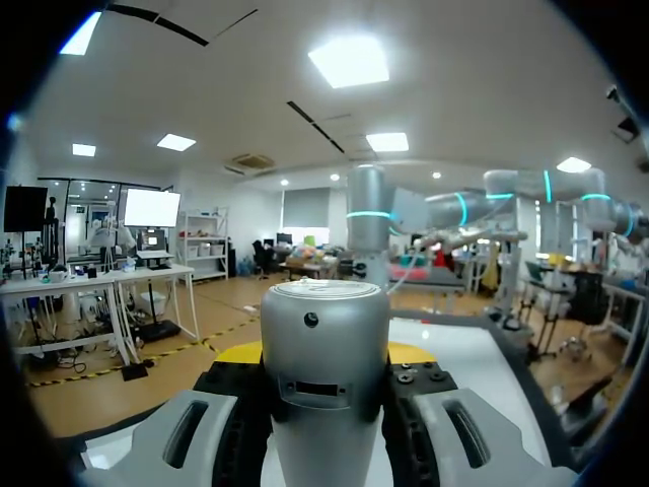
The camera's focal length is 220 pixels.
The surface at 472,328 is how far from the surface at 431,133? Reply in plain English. Straight-line distance, the surface at 431,133 to the surface at 472,328: 2.95m.
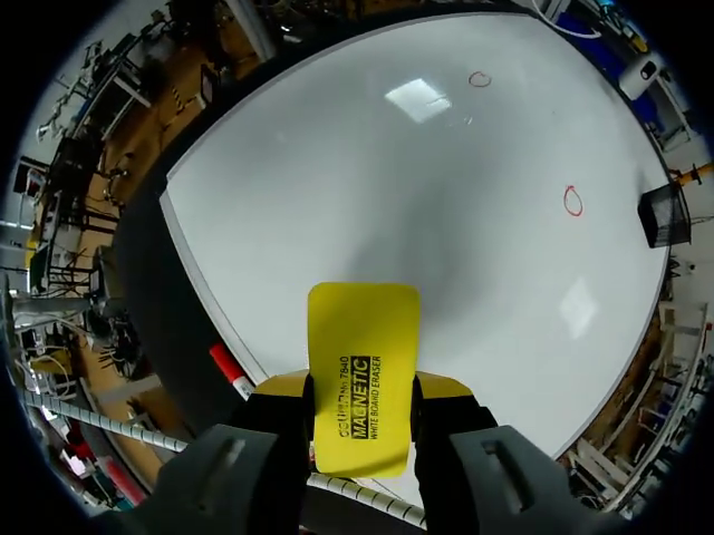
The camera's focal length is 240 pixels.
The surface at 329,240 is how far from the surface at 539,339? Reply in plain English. Straight-line distance, the surface at 539,339 to the surface at 329,240: 0.20m.
